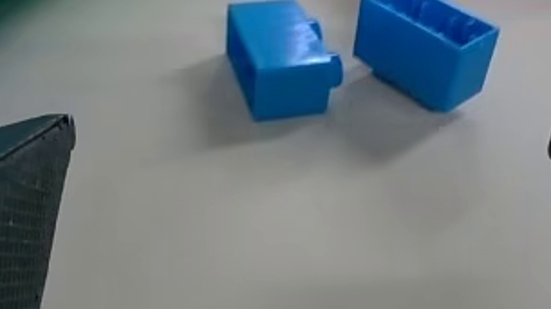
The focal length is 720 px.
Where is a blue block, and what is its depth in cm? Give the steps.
Pixel: (420, 42)
Opposite edges: (360, 13), (485, 79)
Size in the image = sqrt((485 - 360)**2 + (79 - 13)**2) = 141 px
True size ~ 3.6 cm
Distance from the camera = focal length * true size / size in the image = 720 * 3.6 / 141 = 18.4 cm
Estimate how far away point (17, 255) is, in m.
0.079
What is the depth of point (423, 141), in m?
0.178
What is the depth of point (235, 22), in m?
0.187
